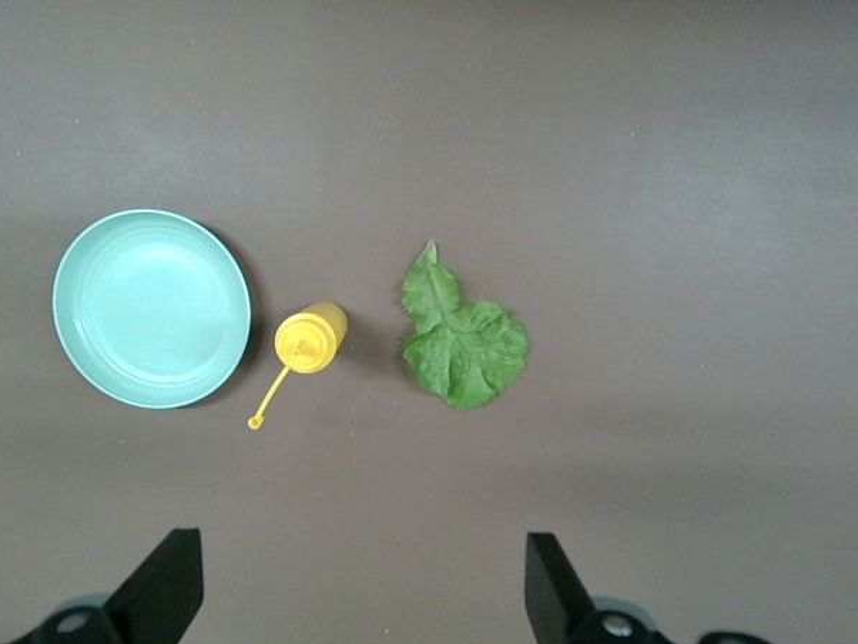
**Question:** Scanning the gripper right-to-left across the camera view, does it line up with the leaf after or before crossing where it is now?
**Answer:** before

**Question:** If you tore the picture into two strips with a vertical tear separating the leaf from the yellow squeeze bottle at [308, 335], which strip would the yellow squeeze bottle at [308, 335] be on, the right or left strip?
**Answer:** left

